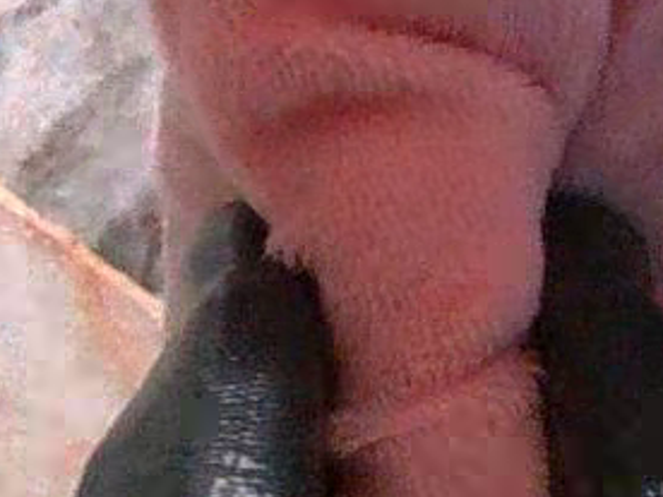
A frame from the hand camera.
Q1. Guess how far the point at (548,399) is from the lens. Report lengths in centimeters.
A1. 6.7 cm

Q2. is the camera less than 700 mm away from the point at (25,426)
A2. yes

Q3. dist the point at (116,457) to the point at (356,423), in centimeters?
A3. 1.6 cm

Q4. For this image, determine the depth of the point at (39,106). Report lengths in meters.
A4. 0.440 m

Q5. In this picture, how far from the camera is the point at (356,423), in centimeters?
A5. 6.8 cm

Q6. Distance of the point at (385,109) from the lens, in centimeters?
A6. 7.3 cm

